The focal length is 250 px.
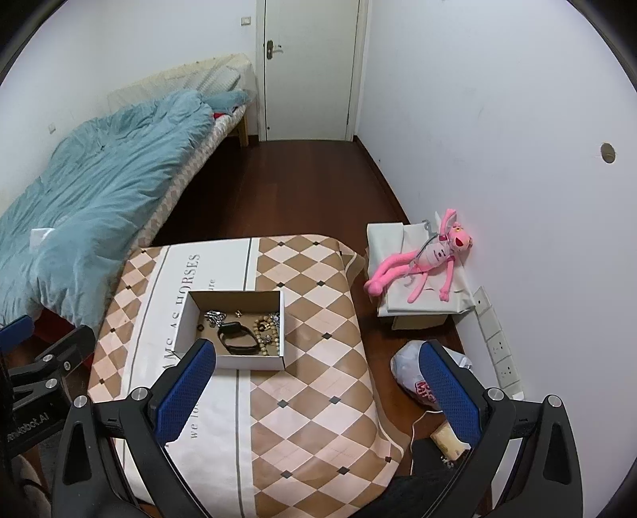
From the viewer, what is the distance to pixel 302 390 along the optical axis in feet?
1.207

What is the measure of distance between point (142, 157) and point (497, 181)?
122.0 centimetres

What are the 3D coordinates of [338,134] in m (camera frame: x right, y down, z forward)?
(0.213, -1.350, 2.156)

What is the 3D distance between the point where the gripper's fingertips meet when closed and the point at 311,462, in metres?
0.293

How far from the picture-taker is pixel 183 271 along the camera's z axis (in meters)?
0.514

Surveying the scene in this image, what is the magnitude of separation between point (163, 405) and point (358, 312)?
941mm

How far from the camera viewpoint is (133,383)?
1.087 feet

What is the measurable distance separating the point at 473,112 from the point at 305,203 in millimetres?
1072

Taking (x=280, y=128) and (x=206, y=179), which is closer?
(x=206, y=179)

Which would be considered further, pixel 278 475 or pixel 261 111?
pixel 261 111

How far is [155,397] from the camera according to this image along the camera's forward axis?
0.206 feet

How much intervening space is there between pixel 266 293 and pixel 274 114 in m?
2.168

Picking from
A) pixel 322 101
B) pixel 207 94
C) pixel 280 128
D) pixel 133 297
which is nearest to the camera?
pixel 133 297

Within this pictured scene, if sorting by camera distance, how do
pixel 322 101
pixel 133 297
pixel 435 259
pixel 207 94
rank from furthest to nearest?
pixel 322 101 > pixel 207 94 > pixel 435 259 > pixel 133 297

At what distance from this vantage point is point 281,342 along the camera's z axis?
35.0 cm

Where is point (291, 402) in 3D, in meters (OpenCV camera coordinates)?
(-0.041, 0.211, 0.353)

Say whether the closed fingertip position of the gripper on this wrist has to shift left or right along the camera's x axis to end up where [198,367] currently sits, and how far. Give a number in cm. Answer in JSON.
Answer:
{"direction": "left", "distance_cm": 5.1}

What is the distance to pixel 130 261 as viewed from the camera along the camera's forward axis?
1.709 ft

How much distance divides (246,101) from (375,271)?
1724 millimetres

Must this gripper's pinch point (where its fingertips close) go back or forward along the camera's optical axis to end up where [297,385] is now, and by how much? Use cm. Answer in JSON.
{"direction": "forward", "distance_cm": 24.4}

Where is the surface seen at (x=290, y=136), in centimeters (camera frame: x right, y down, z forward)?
(-25.8, -132.3, 214.9)

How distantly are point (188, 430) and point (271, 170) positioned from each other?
1.768 metres

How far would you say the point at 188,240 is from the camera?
121.1cm

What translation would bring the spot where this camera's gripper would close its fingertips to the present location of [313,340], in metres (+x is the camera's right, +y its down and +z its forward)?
(-0.006, 0.088, 0.300)

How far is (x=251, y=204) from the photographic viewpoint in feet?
4.696

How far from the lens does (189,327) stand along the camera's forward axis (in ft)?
1.293
